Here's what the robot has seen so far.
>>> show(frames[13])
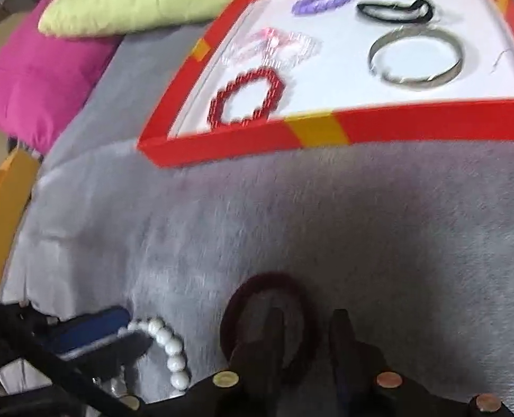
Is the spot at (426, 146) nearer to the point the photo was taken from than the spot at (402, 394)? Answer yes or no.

no

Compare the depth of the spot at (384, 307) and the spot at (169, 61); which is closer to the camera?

the spot at (384, 307)

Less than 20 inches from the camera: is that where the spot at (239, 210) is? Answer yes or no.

yes

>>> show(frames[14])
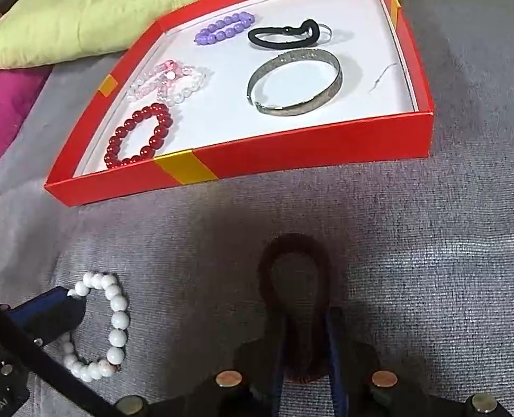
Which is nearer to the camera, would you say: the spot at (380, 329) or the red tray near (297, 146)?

the spot at (380, 329)

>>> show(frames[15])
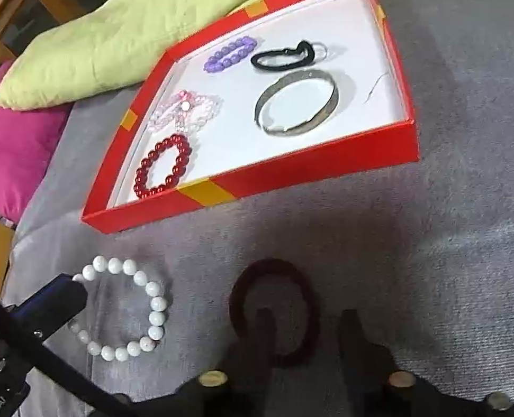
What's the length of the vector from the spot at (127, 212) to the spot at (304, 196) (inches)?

5.3 inches

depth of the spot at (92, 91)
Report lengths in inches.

17.4 inches

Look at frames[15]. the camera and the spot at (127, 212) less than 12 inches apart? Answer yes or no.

yes

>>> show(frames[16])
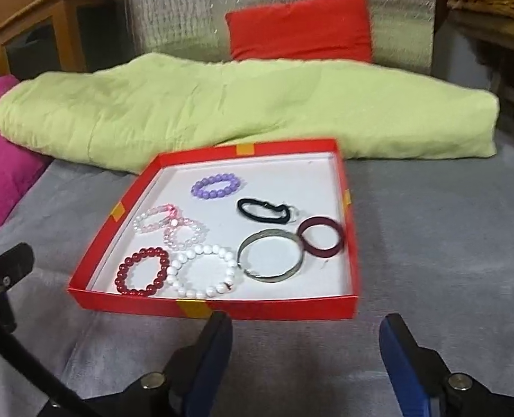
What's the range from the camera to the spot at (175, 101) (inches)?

19.3 inches

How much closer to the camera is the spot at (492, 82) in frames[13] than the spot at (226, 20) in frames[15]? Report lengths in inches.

8.2 inches

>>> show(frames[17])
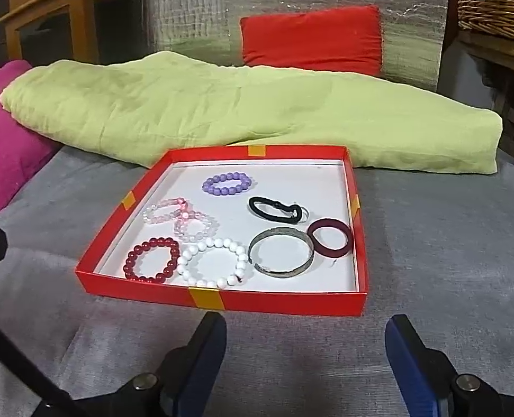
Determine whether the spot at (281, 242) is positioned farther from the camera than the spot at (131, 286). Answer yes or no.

yes

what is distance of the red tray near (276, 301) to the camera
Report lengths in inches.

9.5 inches

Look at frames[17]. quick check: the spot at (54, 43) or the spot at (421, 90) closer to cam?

the spot at (421, 90)

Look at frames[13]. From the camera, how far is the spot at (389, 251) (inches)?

5.1 inches

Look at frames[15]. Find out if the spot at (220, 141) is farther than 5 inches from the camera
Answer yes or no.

yes

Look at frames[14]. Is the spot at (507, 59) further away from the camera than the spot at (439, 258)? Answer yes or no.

yes

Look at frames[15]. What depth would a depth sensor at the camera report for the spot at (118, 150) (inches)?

12.2 inches

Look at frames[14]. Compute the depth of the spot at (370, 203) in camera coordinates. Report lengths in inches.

5.5 inches

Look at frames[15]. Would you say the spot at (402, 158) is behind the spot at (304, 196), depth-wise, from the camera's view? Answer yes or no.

no

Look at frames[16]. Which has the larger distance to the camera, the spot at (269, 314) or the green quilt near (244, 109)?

the green quilt near (244, 109)

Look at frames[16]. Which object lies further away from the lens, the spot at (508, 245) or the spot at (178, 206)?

the spot at (178, 206)

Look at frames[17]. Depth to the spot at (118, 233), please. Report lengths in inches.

13.8 inches

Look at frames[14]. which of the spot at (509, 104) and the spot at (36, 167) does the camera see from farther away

the spot at (36, 167)

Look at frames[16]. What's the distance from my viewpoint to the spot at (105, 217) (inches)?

16.3 inches

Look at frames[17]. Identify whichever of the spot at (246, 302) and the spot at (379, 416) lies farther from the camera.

the spot at (246, 302)

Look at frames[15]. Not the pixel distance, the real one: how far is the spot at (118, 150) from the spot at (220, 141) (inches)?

5.3 inches

